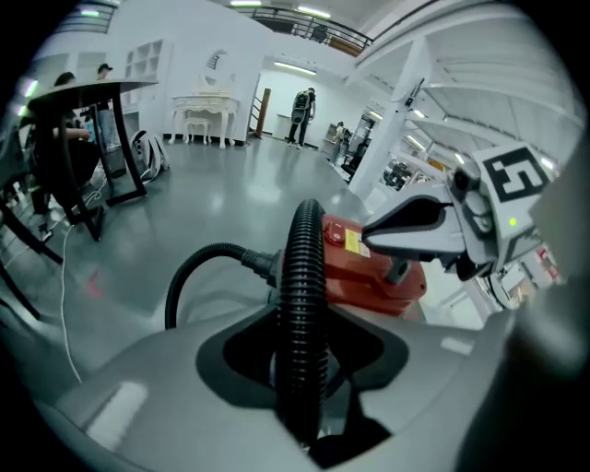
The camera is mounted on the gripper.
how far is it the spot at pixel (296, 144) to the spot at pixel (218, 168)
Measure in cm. 341.1 cm
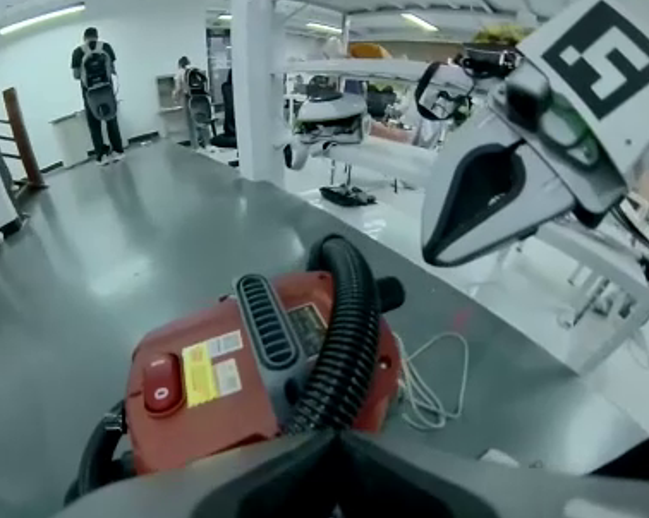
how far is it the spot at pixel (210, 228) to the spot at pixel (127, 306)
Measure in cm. 56.8 cm
